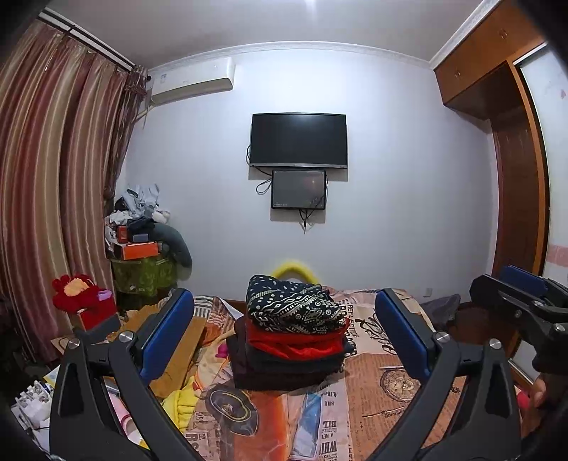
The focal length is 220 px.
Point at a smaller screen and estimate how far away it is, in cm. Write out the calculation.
Location: (298, 189)
Edges: (270, 190), (326, 190)
Apparent span = 326 - 270 = 56 px
Real span ~ 39.9 cm
Distance = focal length * real span / apparent span = 220 * 39.9 / 56 = 156.8 cm
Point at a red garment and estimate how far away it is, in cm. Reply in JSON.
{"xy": [294, 342], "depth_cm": 40.9}
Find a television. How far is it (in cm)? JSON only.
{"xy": [298, 140], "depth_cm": 150.7}
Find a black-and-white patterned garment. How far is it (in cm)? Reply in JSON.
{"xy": [291, 304], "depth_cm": 41.2}
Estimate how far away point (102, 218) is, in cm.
128.6
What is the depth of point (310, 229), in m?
1.63
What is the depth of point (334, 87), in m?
1.51
